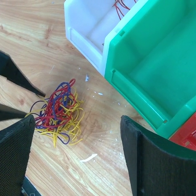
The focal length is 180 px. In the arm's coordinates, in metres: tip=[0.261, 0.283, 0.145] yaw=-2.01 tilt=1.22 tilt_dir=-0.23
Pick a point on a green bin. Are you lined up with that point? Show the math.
Green bin: at (175, 61)
Spot straight below the gripper: (127, 133)
Error right in the image ≈ 0.077 m
Error up in the image ≈ 0.094 m
Image right, in the arm's axes = (cos(yaw), sin(yaw)) = (cos(-2.01), sin(-2.01)) = (-0.425, -0.905)
Image up, in the arm's axes = (-sin(yaw), cos(yaw)) = (0.905, -0.425)
Move = error right · image right + error up · image up = 0.077 · (-0.425, -0.905) + 0.094 · (0.905, -0.425) = (0.052, -0.110) m
Goal = tip + move = (0.261, 0.283) + (0.052, -0.110) = (0.313, 0.173) m
Length of the move = √(0.052² + (-0.110)²) = 0.122 m
Lined up (within 0.02 m)? 0.122 ≥ 0.02, so no
